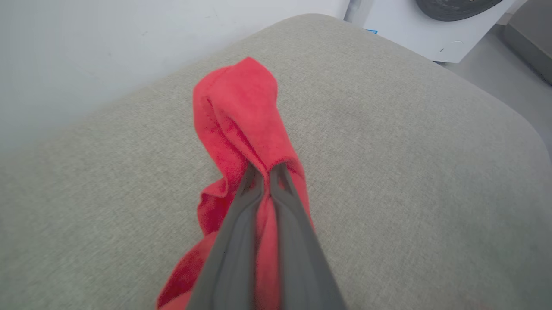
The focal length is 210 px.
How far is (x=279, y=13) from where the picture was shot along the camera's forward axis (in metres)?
0.590

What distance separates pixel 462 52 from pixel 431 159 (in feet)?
4.002

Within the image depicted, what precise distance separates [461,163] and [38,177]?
424 mm

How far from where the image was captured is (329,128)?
23.0cm

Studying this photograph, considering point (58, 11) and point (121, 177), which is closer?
point (121, 177)

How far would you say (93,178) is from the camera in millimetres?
178

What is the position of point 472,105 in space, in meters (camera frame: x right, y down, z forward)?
(0.293, -0.063, 0.299)

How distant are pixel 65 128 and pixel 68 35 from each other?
0.177m

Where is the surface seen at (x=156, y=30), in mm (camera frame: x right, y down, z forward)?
(-216, -216, 379)

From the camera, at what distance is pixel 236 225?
0.213 feet

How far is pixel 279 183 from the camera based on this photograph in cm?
8.4

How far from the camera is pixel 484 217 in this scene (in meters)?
0.195

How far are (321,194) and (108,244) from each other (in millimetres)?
167

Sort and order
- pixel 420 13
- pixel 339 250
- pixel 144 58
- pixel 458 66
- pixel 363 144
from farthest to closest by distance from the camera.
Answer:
pixel 458 66 > pixel 420 13 > pixel 144 58 > pixel 363 144 > pixel 339 250

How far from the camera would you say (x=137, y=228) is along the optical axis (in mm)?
155

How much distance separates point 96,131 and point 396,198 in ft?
1.001

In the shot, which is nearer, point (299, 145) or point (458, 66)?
point (299, 145)

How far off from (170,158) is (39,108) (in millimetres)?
304

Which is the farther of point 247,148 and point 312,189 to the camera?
point 312,189

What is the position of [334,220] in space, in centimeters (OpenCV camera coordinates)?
(4.9, 5.9, 17.1)

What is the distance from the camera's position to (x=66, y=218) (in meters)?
0.155

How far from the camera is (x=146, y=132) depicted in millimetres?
211

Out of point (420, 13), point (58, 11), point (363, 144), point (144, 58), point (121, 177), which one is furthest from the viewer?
point (420, 13)
